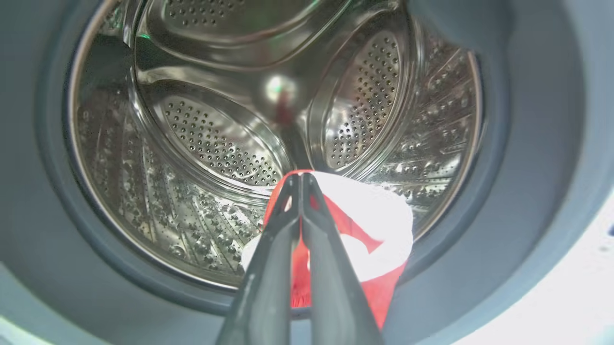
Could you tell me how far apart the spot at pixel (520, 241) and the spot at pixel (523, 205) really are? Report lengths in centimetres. 2.5 centimetres.
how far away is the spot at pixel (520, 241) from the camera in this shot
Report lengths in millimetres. 155 millimetres.
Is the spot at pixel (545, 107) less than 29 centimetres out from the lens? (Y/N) Y.
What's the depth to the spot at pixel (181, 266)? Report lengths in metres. 0.246 metres.
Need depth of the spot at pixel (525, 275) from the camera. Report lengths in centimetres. 15.0 centimetres.
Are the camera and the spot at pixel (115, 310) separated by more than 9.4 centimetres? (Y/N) Y.
